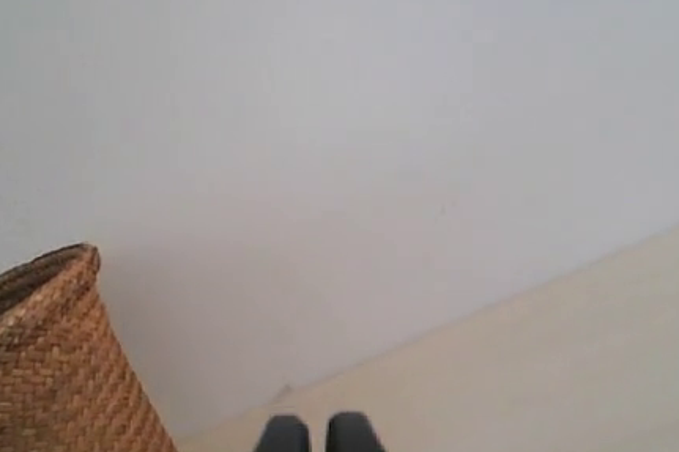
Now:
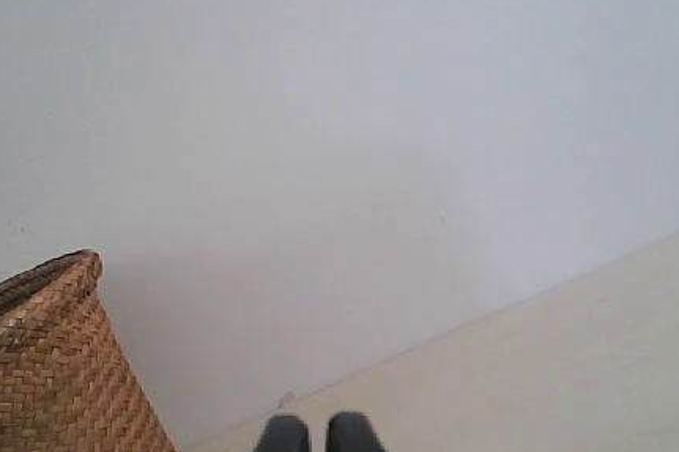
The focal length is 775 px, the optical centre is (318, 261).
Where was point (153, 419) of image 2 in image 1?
[152, 415]
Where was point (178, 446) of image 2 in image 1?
[177, 440]
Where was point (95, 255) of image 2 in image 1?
[94, 250]
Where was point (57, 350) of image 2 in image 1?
[57, 348]
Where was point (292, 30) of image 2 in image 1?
[292, 22]
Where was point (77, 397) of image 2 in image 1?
[77, 395]
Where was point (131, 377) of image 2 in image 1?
[130, 372]
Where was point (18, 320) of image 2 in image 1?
[17, 319]
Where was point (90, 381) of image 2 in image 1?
[90, 379]
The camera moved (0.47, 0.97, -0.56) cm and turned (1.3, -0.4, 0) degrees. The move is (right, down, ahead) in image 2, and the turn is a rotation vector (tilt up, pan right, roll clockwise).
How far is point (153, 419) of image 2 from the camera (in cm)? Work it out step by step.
Match in image 1: (152, 415)
Lens distortion: small
With the camera's turn undone = (152, 415) rotated by (-1.3, 0.4, 0) degrees = (157, 433)
Shift in y = 433 − 419 = 14 px
Pixels from centre = 433 − 261 = 172 px
Depth = (focal length × move down − pixels from centre × move ahead) / shift = (775 × 0.97 − 172 × (-0.56)) / 14 = (751.75 − (-96.32)) / 14 = 848.07 / 14 = 60.6 cm
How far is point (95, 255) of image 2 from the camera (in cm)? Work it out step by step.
Match in image 1: (94, 250)
Lens distortion: small
With the camera's turn undone = (94, 250) rotated by (-1.3, 0.4, 0) degrees = (100, 268)
Shift in y = 268 − 255 = 13 px
Pixels from centre = 268 − 261 = 7 px
Depth = (focal length × move down − pixels from centre × move ahead) / shift = (775 × 0.97 − 7 × (-0.56)) / 13 = (751.75 − (-3.92)) / 13 = 755.67 / 13 = 58.1 cm
